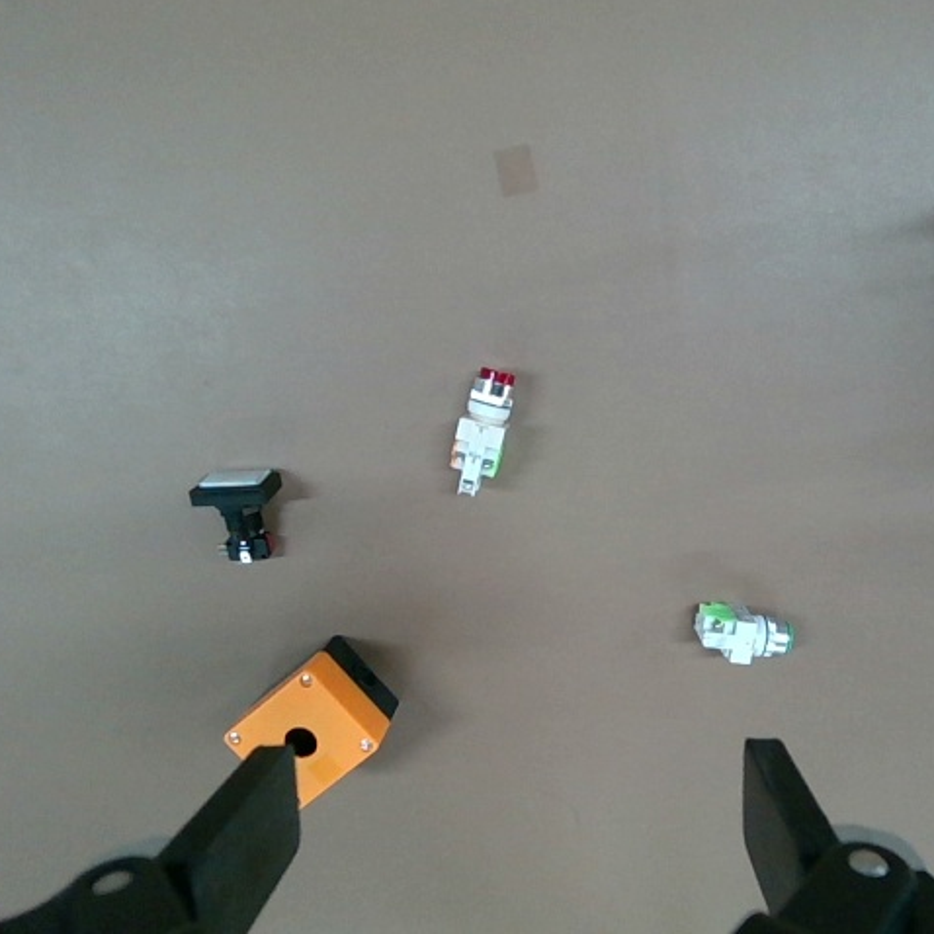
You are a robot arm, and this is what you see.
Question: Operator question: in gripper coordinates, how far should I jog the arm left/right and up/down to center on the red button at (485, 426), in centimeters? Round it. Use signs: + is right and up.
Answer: -5, 6

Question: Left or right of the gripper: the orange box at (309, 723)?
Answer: left

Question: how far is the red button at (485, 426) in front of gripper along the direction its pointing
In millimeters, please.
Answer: 338

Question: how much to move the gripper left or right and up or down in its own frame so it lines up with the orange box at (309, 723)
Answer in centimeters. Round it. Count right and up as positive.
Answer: -16, -13

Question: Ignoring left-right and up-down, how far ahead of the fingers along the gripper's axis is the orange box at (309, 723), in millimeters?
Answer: 312

